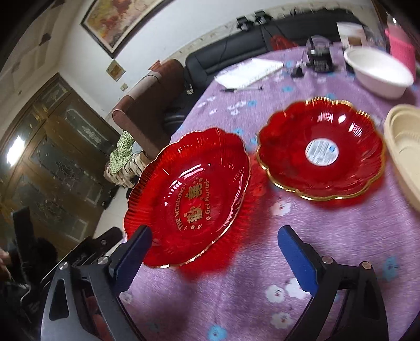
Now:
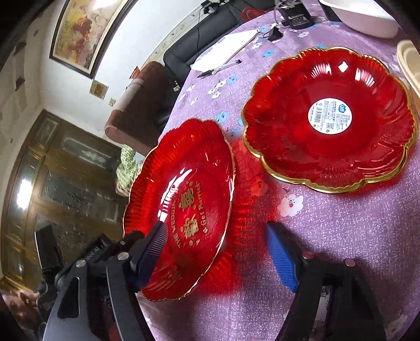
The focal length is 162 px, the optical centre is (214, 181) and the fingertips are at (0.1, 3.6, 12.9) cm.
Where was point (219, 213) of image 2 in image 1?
[223, 206]
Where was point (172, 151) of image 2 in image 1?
[189, 149]
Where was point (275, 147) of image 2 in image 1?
[278, 165]
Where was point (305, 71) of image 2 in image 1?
[313, 115]
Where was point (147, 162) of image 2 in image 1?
[163, 153]
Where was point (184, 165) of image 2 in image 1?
[198, 163]
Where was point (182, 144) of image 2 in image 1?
[201, 146]
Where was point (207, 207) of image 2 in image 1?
[212, 200]
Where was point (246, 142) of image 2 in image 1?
[258, 157]
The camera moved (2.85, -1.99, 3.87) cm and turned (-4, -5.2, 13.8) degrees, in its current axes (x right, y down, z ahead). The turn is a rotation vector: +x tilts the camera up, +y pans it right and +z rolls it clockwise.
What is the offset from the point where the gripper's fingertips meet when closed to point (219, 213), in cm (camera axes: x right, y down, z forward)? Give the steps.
In image 1: (223, 206)
Lens distortion: small
Without the rotation = (223, 206) rotated by (4, 5.2, -13.8) degrees = (242, 190)
Parallax in x = 242 − 219 = 23 px
Pixels from centre = 242 − 214 = 28 px
Depth = (focal length × move right − pixels from centre × move ahead) / parallax = (162 × 2.85 − 28 × 3.87) / 23 = (461.7 − 108.36) / 23 = 353.34 / 23 = 15.4 cm
Right of the camera = (x − centre x) × depth / focal length = (219 − 214) × 15.4 / 162 = 0.5 cm
Down from the camera = (y − centre y) × depth / focal length = (213 − 181) × 15.4 / 162 = 3.0 cm
From the fingertips = (right, down, depth) − fingertips = (0.5, 3.0, 15.4) − (0.1, 3.6, 12.9) = (0.4, -0.6, 2.5) cm
Between the fingers? no
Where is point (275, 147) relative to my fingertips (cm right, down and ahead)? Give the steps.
In image 1: (278, 165)
Lens distortion: too large to triangulate
Estimated depth ≈ 12.4 cm
Right of the camera ≈ 5.0 cm
Down from the camera ≈ -2.8 cm
From the fingertips = (right, down, depth) − fingertips = (5.0, -2.8, 12.4) − (0.1, 3.6, 12.9) = (4.9, -6.4, -0.5) cm
Between the fingers? no
